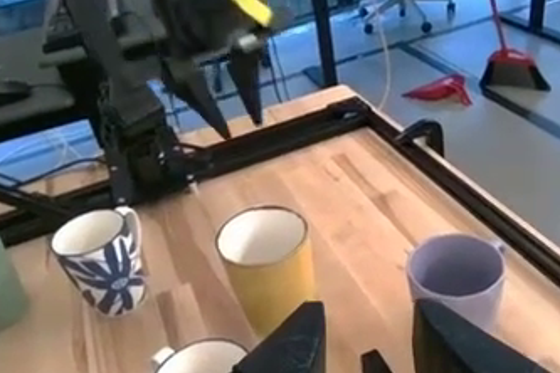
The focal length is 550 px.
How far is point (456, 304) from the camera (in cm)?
47.0
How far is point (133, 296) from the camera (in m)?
0.65
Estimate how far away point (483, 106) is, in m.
2.79
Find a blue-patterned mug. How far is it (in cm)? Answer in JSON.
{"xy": [96, 244], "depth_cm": 63.1}
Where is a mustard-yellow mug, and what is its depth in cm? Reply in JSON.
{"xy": [264, 246], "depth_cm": 57.0}
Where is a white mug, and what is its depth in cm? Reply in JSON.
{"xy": [194, 368], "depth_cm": 45.1}
